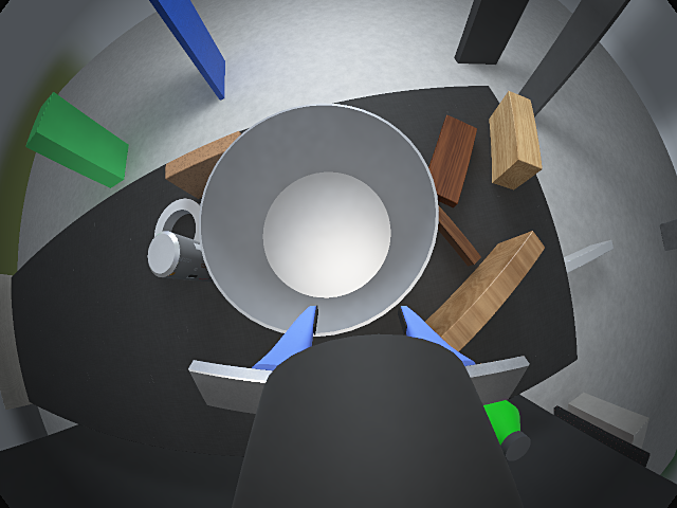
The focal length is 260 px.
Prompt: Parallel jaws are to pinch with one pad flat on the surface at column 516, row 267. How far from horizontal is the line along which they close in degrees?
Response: 90°.

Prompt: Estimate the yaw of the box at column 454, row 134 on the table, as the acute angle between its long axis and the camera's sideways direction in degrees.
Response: 66°.

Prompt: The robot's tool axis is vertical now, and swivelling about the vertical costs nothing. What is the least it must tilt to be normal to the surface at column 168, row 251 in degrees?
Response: 0°.

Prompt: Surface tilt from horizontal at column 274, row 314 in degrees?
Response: 79°.

